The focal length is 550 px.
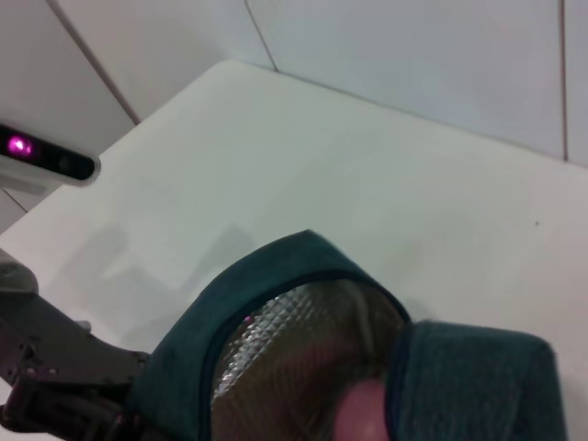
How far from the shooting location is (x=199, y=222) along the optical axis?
23.25 inches

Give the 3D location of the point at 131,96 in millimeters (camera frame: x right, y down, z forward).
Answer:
(-399, -297, 1326)

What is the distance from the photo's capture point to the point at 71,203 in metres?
0.702

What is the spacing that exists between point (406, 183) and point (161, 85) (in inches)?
28.80

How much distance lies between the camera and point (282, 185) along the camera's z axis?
0.585 metres

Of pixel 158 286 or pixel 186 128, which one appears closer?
pixel 158 286

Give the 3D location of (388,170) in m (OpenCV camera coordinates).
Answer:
(0.086, -0.051, 0.543)

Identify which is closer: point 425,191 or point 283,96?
point 425,191

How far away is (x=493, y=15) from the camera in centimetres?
40.2

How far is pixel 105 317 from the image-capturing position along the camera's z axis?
54.7 cm

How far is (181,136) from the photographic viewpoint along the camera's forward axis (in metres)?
0.715

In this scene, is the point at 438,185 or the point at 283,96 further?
the point at 283,96

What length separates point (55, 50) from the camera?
1.330m

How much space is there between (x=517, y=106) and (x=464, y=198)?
87 mm

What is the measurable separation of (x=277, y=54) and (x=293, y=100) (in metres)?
0.059

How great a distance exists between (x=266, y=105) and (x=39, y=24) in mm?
864

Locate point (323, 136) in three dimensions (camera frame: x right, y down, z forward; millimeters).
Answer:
(26, -95, 614)

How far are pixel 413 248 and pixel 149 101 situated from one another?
0.934 m

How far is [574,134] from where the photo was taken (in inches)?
17.17

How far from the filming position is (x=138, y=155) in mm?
721

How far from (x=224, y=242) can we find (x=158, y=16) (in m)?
0.468
